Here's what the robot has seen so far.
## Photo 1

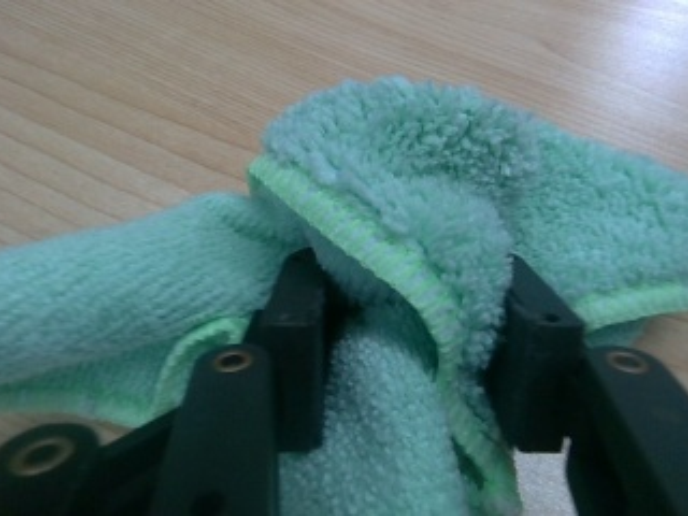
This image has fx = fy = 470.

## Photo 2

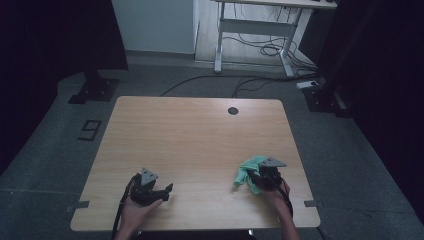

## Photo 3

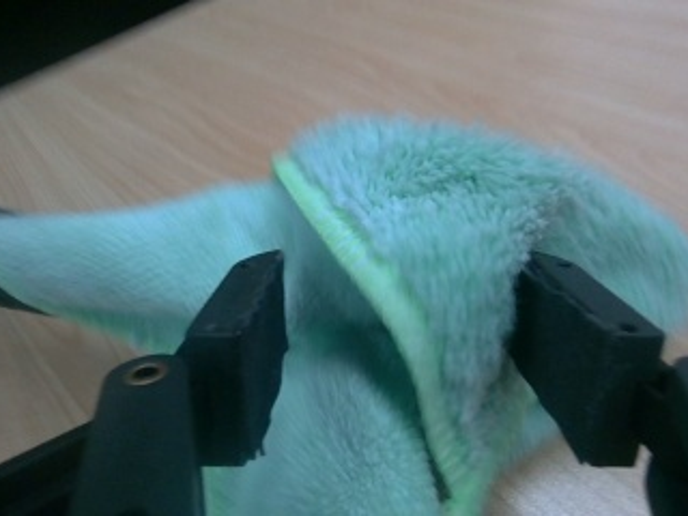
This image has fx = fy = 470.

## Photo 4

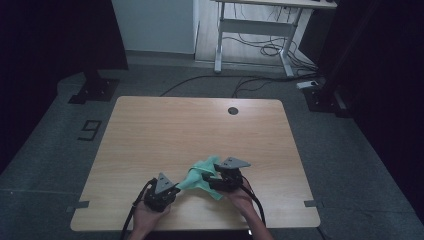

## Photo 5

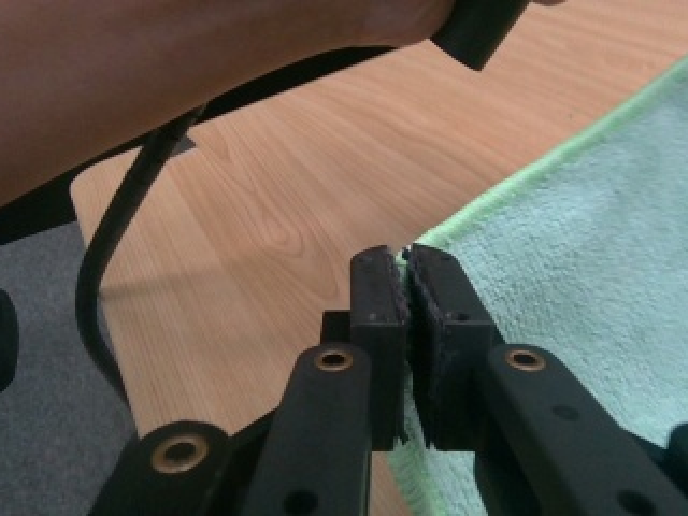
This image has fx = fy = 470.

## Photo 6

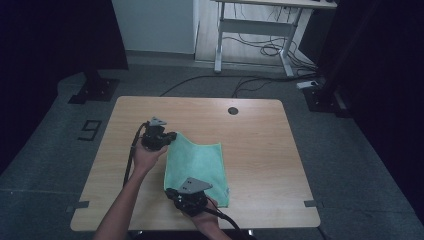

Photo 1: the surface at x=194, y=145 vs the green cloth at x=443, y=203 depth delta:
0.07 m
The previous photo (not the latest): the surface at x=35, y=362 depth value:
1.04 m
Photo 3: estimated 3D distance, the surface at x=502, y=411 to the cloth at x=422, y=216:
0.05 m
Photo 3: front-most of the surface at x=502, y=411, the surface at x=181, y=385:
The surface at x=181, y=385
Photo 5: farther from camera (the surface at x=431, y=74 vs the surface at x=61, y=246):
The surface at x=61, y=246
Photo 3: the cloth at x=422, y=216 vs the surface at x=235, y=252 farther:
The surface at x=235, y=252
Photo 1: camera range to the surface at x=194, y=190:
0.14 m
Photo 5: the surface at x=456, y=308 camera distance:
0.08 m
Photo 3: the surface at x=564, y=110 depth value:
0.24 m
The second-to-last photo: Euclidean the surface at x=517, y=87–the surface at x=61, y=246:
1.34 m
